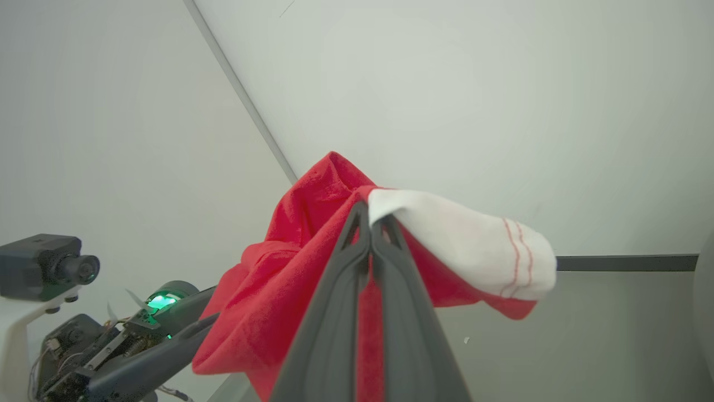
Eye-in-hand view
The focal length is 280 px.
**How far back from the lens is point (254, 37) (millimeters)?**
Its depth is about 759 millimeters.

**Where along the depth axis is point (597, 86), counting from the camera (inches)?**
16.9 inches or so.

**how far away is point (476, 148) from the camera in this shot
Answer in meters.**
Close to 0.594 meters.

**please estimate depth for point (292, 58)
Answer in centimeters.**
72.6 centimeters from the camera.

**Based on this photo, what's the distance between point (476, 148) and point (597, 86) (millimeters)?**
That's roughly 220 millimeters.

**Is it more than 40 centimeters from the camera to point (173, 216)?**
Yes.

